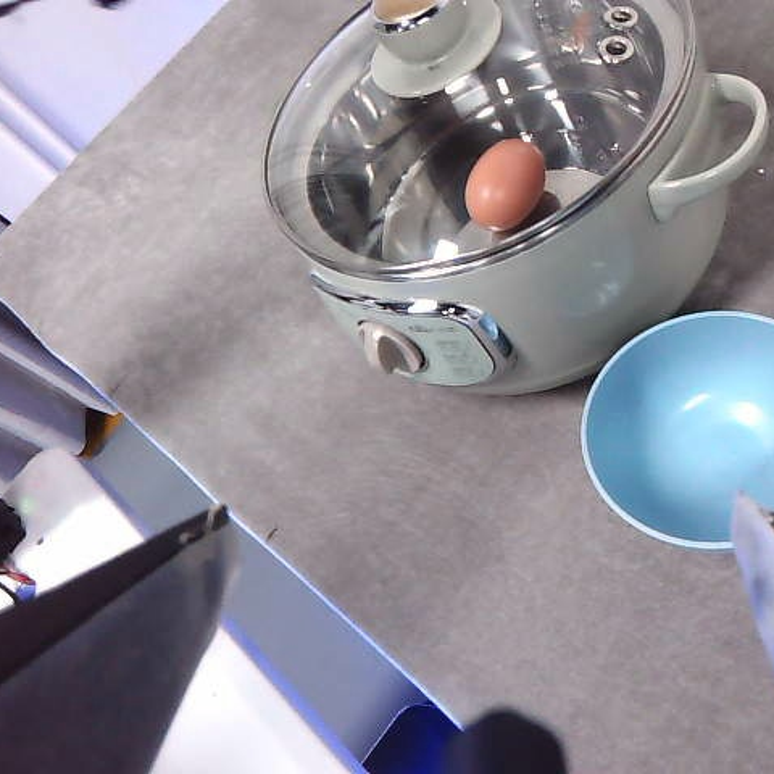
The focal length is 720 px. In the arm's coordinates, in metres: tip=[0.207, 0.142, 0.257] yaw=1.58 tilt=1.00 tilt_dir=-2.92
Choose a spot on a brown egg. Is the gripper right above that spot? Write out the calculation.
Brown egg: at (507, 179)
Going straight down, the gripper lands at: (656, 735)
Error right in the image ≈ -0.039 m
Error up in the image ≈ 0.276 m
Image right, in the arm's axes = (cos(yaw), sin(yaw)) = (cos(1.58), sin(1.58)) = (-0.009, 1.000)
Image up, in the arm's axes = (-sin(yaw), cos(yaw)) = (-1.000, -0.009)
Move = error right × image right + error up × image up = -0.039 × (-0.009, 1.000) + 0.276 × (-1.000, -0.009) = (-0.276, -0.041) m
New position = tip + move = (0.207, 0.142) + (-0.276, -0.041) = (-0.069, 0.101) m
Length of the move = √((-0.276)² + (-0.041)²) = 0.279 m
Lined up (within 0.02 m)? 0.279 ≥ 0.02, so no
